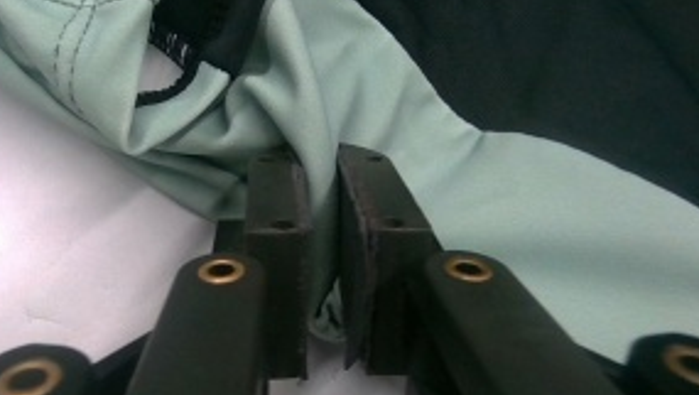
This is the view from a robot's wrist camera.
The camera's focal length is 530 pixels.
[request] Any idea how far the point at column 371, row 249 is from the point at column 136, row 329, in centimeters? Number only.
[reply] 4.7
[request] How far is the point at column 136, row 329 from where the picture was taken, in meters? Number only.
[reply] 0.094
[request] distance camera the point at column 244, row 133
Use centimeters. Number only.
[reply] 10.4
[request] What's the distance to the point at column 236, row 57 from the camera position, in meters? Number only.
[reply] 0.103
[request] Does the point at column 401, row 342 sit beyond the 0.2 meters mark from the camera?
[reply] no
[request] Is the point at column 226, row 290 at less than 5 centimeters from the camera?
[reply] no
